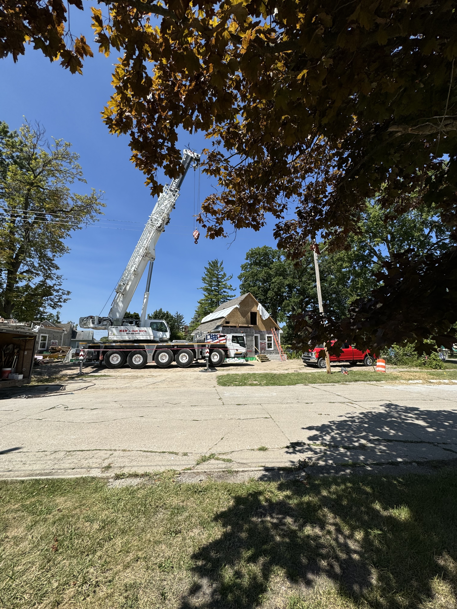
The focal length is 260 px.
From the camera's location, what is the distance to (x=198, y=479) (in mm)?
3334

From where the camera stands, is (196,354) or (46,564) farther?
(196,354)

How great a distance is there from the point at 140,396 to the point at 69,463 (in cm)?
505

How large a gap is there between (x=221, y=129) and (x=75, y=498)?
4.70m

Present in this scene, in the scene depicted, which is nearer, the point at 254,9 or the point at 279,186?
the point at 254,9

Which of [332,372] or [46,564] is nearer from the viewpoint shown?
[46,564]

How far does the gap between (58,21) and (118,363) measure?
55.2 ft

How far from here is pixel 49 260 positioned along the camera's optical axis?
2059 cm

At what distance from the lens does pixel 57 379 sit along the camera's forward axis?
12961 millimetres

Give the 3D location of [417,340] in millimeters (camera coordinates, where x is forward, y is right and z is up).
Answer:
(1866, 1331, -251)

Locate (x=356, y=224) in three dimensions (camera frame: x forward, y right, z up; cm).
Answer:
(479, 232, 145)

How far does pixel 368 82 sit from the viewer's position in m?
2.04

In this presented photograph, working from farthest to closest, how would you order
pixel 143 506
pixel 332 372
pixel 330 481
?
pixel 332 372
pixel 330 481
pixel 143 506

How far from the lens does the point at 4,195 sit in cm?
1827

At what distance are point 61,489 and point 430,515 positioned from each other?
3878 mm

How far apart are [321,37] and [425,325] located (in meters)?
2.13

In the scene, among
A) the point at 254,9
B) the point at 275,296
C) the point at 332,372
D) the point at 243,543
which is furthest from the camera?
the point at 275,296

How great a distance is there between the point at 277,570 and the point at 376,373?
14388 millimetres

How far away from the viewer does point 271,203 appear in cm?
408

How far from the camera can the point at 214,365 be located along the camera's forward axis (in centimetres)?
1823

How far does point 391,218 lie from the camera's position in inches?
173

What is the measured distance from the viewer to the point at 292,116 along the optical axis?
7.38 ft

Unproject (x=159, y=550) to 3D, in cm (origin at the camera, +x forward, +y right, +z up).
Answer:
(213, -56, -198)
